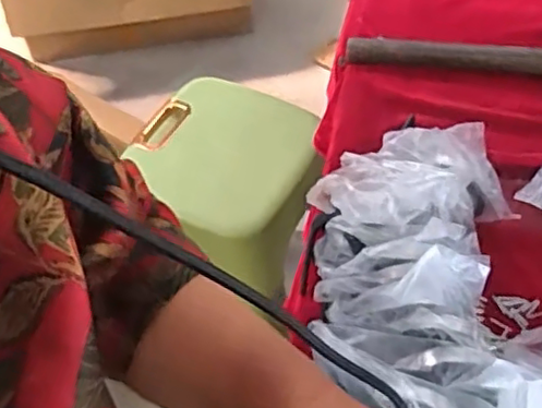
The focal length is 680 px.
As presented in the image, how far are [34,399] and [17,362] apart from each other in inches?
0.52

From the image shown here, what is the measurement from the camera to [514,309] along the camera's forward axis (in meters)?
0.59

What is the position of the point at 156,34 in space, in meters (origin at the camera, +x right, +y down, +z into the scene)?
(-0.303, -0.450, 1.802)

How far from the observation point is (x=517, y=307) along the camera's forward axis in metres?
0.59

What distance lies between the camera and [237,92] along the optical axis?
117.0cm

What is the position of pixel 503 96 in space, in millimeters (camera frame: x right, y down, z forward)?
(256, -118, 742)

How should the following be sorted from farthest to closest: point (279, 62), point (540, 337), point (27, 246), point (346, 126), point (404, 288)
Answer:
point (279, 62)
point (346, 126)
point (540, 337)
point (404, 288)
point (27, 246)

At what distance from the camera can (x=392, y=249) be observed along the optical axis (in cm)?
53.0

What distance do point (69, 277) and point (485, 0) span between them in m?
0.77

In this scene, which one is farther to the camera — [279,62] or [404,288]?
[279,62]

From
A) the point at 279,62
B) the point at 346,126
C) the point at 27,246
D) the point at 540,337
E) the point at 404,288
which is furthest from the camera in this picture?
the point at 279,62

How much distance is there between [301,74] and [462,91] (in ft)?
3.75

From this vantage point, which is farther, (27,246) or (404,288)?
(404,288)

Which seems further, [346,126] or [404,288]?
[346,126]

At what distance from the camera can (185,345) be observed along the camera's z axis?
32.7 centimetres

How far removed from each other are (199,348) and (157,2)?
1526 millimetres

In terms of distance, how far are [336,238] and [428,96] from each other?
258 mm

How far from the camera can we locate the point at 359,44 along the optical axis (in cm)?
78.8

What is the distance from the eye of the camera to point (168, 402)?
35.2 cm

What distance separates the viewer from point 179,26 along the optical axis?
178.2 cm

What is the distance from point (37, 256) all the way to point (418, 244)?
377 millimetres

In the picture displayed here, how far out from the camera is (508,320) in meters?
0.59

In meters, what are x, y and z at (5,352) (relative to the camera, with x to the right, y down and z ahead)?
(-0.082, 0.046, 0.211)
